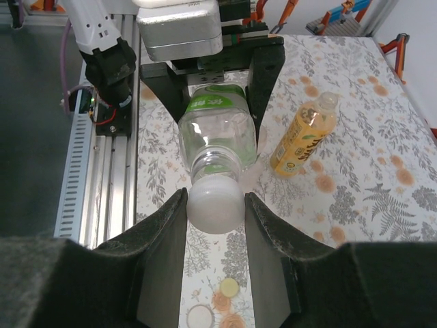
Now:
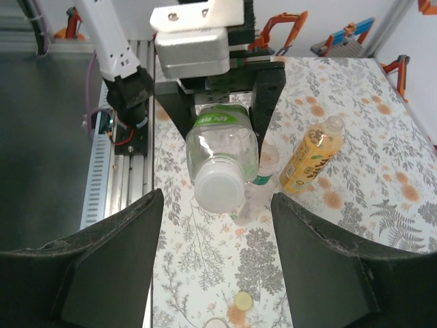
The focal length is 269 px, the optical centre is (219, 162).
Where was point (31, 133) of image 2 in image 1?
[5, 112]
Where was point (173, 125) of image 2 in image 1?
[159, 105]
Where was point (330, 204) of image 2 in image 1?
[322, 188]
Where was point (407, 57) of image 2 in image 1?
[407, 36]
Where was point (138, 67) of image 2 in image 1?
[119, 39]
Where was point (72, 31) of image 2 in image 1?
[51, 2]
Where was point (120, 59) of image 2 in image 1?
[98, 30]
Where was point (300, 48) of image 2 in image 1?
[295, 25]
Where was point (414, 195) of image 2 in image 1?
[408, 179]
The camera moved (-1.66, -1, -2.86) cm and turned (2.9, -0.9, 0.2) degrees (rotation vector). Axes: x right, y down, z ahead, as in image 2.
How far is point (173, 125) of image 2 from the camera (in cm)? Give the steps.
In image 1: (159, 105)
Lens distortion: small
Corrected for the turn = (159, 105) rotated by (-2.9, 0.9, -0.2) degrees = (164, 119)
Shift in x = 164 - 173 = -9 px, too small to triangulate
Estimated depth ≈ 64.6 cm
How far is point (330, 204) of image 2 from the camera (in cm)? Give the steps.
In image 1: (322, 188)
Lens distortion: small
Corrected for the turn = (322, 188) rotated by (-2.9, 0.9, -0.2) degrees = (328, 202)
Shift in x = 328 - 330 = -2 px, too small to triangulate
Estimated depth ≈ 57.5 cm
